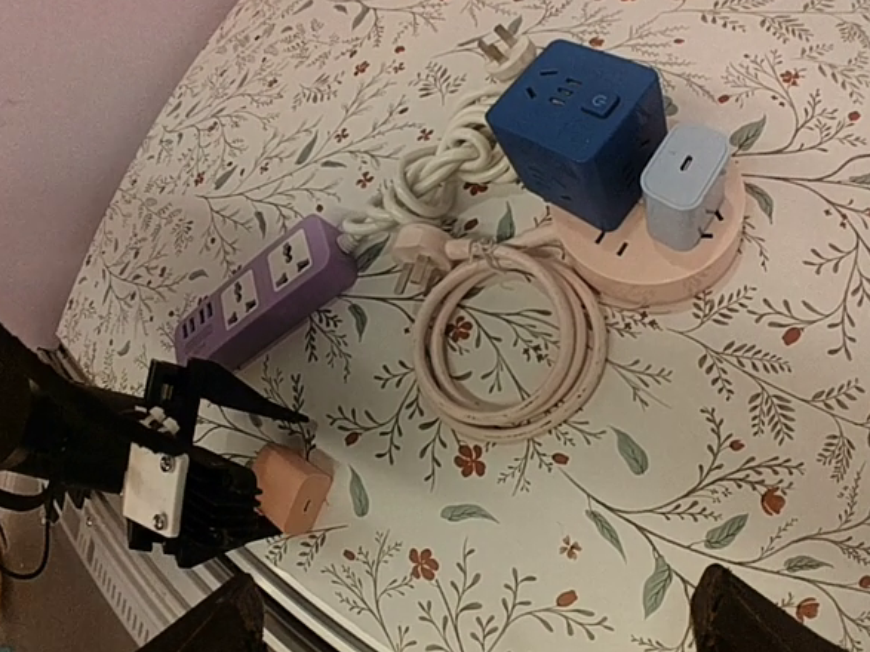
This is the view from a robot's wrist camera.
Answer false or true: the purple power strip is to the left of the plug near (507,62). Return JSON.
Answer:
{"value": "true"}
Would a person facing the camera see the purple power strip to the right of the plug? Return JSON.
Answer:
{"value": "yes"}
